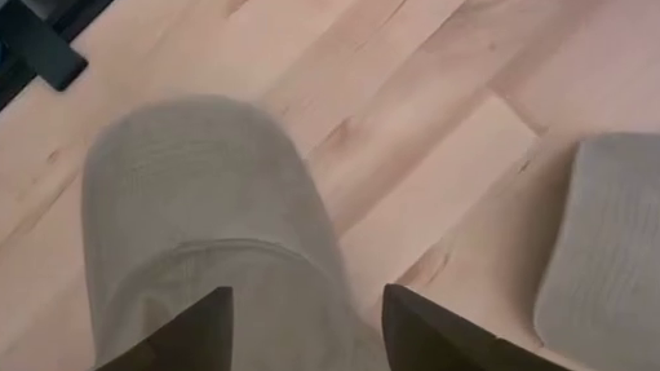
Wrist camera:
Query: fingertips to the tan hat at <204, 216> under 70 millimeters?
Result: no
Query: In this picture, the beige hat at <612, 300> is left of the gripper or right?
Result: Confirmed: right.
Query: What forward advance puts the fingertips level with the beige hat at <612, 300>? In millimetres, please.
Result: 98 millimeters.
